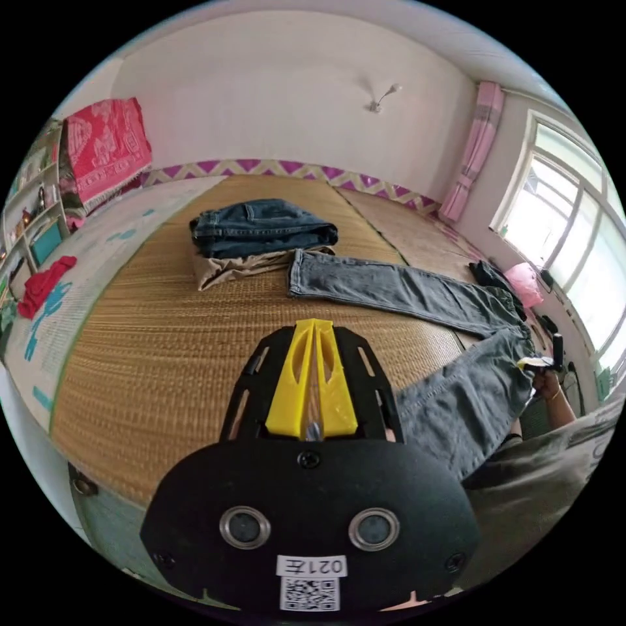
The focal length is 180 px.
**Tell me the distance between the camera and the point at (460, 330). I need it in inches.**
about 17.0 in

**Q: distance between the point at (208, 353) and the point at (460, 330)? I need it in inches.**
about 24.4 in

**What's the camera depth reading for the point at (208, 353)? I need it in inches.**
about 10.7 in

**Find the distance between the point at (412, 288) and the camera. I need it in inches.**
about 19.1 in

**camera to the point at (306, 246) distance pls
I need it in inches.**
about 17.9 in

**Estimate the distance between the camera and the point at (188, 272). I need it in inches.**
about 15.3 in

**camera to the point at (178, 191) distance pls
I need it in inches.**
about 36.2 in

